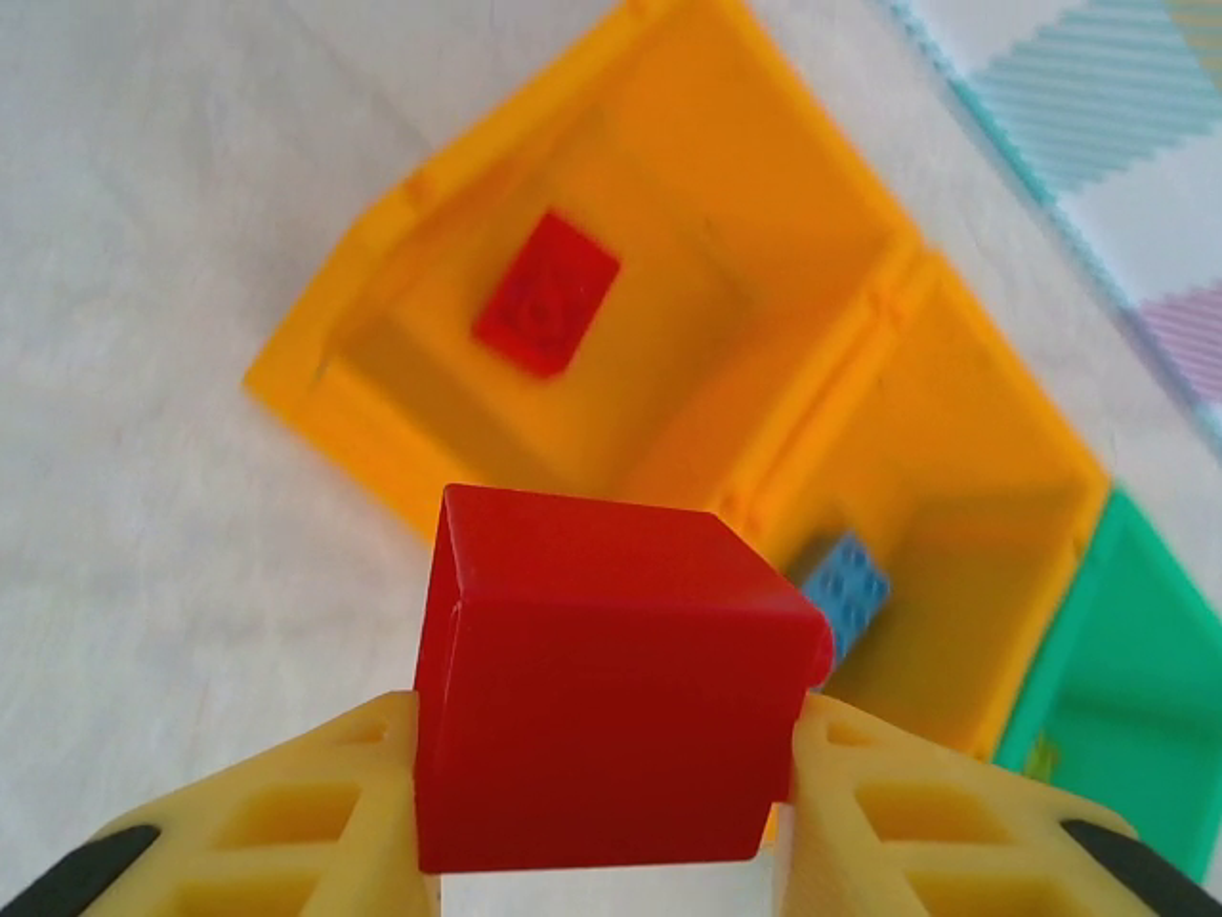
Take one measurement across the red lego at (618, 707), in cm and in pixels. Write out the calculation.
Physical size ≈ 4.2 cm
Opposite edges: (600, 867), (642, 506)
Size in pixels = √((642 − 600)² + (867 − 506)²) = 363 px
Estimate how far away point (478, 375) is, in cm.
25.8
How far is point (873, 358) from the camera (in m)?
0.233
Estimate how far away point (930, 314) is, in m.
0.259
